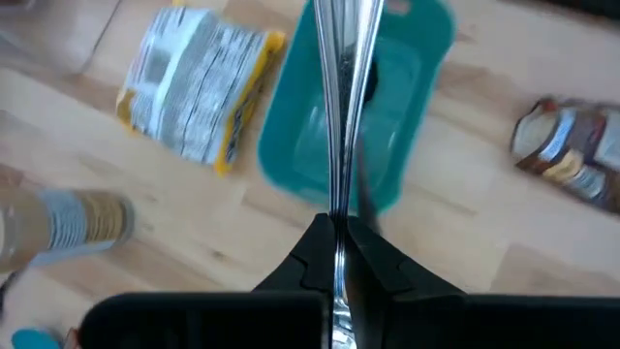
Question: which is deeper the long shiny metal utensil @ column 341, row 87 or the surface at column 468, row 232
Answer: surface at column 468, row 232

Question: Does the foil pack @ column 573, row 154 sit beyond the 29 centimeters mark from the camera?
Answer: no

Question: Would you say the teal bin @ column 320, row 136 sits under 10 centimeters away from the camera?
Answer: no

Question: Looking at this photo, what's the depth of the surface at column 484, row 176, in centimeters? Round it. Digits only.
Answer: 25

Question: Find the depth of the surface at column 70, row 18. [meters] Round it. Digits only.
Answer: 0.33

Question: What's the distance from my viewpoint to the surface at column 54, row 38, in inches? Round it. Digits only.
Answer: 13

